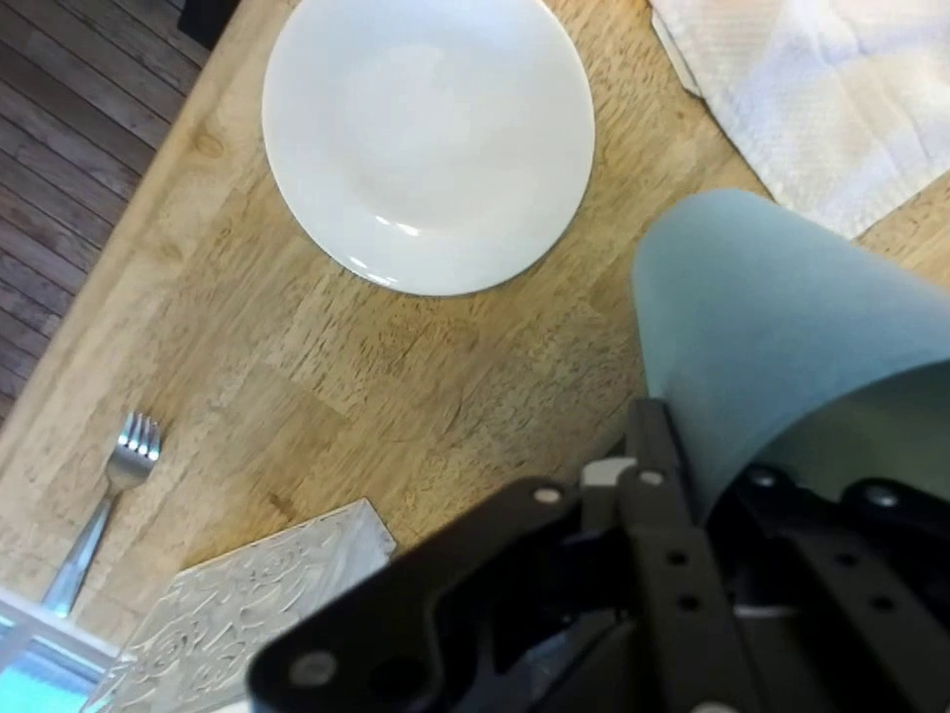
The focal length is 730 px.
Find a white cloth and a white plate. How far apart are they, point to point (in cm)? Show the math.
White cloth: at (861, 90), depth ≈ 37.9 cm
White plate: at (429, 120), depth ≈ 39.2 cm
Difference in the image plane ≈ 22.7 cm
Depth difference = 39.2 - 37.9 = 1.3 cm
Straight-line distance = √(difference in the image plane² + depth difference²) = √(22.7² + 1.3²) = 22.7 cm
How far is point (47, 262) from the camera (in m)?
1.438
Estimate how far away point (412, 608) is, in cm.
9.5
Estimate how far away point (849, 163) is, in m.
0.392
